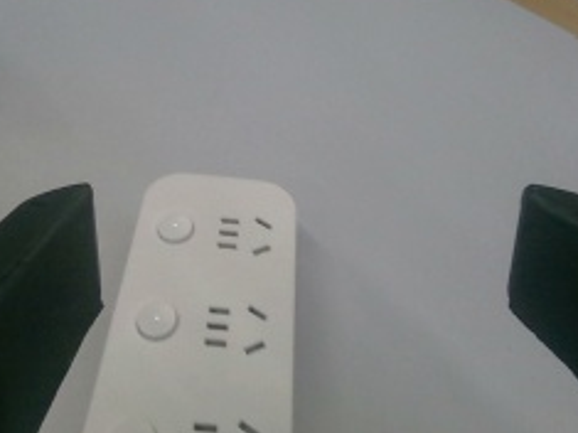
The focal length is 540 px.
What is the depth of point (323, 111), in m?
0.329
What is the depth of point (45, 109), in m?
0.311
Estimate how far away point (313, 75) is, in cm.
35.2
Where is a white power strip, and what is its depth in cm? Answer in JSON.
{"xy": [190, 417], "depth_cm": 17.6}
